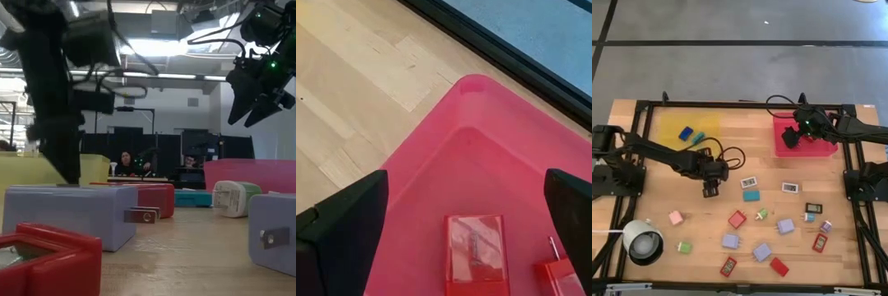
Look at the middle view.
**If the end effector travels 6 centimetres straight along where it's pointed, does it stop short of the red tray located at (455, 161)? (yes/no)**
Yes

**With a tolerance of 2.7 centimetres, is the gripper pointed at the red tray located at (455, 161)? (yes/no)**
No

